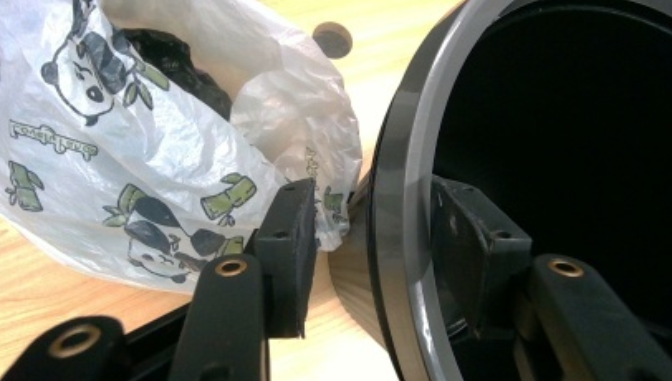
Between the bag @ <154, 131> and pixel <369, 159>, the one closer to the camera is the bag @ <154, 131>.
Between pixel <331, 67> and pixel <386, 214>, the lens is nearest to pixel <386, 214>.
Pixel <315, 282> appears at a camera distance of 0.38m.
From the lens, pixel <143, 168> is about 0.17m away.
